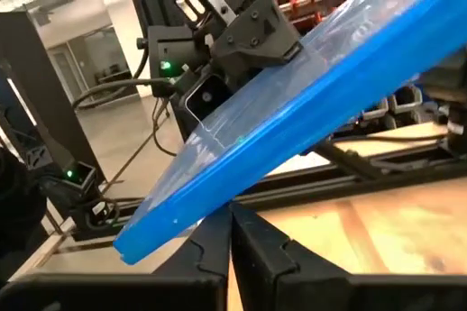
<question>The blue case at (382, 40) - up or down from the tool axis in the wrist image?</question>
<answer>Up, as the camera sees it.</answer>
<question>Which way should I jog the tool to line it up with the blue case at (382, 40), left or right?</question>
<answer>For the blue case at (382, 40), it's right.</answer>
